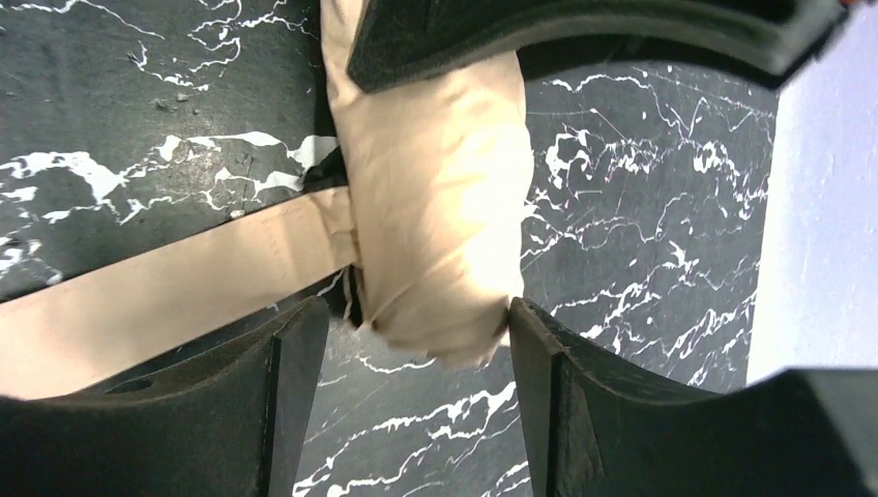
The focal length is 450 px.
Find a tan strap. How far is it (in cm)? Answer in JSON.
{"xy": [89, 326], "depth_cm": 12.9}
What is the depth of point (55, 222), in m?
0.122
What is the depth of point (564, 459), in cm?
8.8
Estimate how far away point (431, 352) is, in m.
0.148
